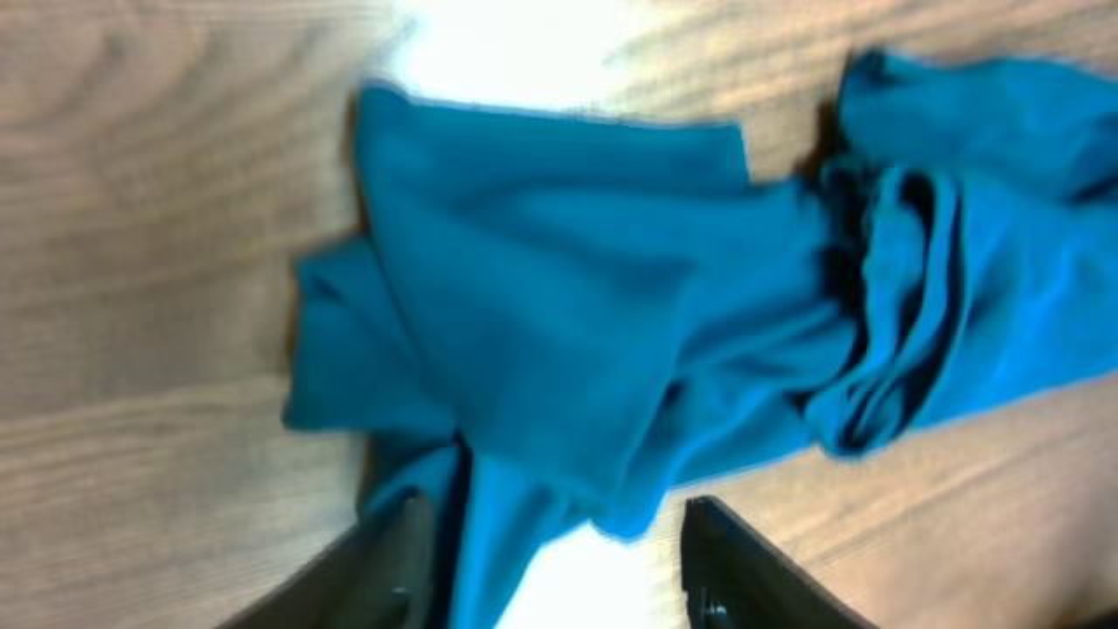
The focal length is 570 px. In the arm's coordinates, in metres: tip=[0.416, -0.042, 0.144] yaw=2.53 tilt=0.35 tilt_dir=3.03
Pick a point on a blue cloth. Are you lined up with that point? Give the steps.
Blue cloth: at (607, 322)
Where the gripper would land: (457, 315)
Offset right in the image ≈ 0.054 m
Offset up in the image ≈ -0.004 m
Image right, in the arm's axes = (cos(yaw), sin(yaw)) = (cos(2.53), sin(2.53)) = (-0.819, 0.574)
Image up, in the arm's axes = (-sin(yaw), cos(yaw)) = (-0.574, -0.819)
Move = offset right · image right + offset up · image up = 0.054 · (-0.819, 0.574) + (-0.004) · (-0.574, -0.819) = (-0.042, 0.034) m
Target = tip + move = (0.416, -0.042) + (-0.042, 0.034) = (0.374, -0.008) m
Length of the move = √((-0.042)² + 0.034²) = 0.054 m
Lined up (within 0.02 m)? 0.054 ≥ 0.02, so no
